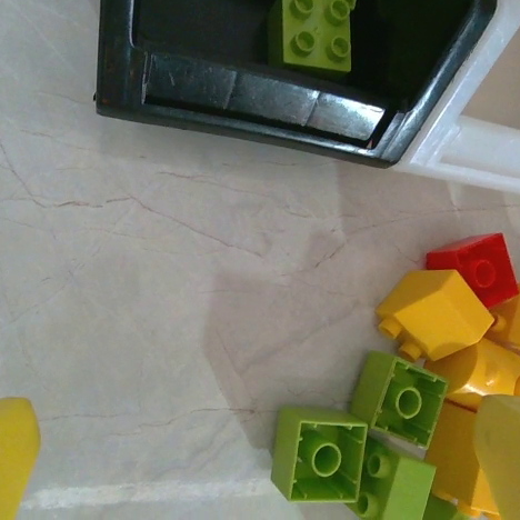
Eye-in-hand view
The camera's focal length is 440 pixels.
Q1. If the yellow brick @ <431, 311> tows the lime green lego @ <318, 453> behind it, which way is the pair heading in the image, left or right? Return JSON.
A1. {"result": "right"}

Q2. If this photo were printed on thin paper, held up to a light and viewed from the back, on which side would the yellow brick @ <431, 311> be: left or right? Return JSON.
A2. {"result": "left"}

